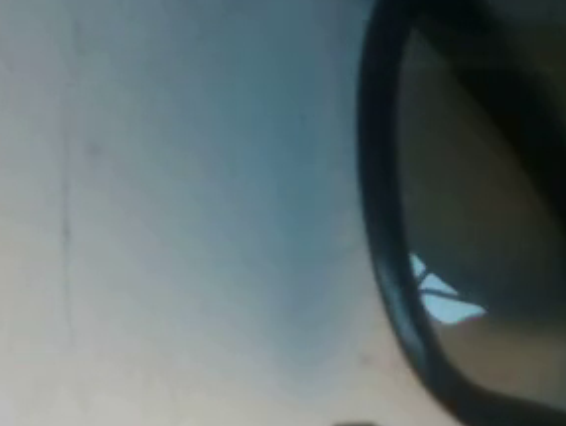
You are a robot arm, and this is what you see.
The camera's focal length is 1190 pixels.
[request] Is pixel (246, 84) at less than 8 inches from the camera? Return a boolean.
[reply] True
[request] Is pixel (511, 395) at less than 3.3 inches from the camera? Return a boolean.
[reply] False
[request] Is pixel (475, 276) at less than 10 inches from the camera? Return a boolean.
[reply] True
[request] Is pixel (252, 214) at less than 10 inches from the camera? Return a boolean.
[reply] True
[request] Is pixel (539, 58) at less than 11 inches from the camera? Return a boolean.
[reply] True
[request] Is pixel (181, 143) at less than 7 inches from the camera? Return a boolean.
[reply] True
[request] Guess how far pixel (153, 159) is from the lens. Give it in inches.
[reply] About 5 inches
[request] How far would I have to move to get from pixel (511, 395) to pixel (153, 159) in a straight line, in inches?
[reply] About 2 inches
